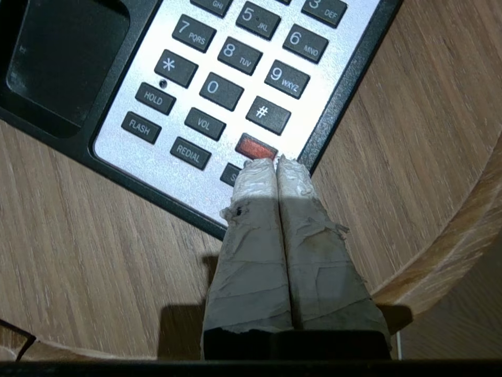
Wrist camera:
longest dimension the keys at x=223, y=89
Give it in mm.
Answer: 15 millimeters
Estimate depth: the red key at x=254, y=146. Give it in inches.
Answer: 5.1 inches
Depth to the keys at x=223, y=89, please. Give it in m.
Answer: 0.129 meters
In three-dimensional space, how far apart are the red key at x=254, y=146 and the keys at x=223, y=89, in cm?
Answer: 2.5 centimeters
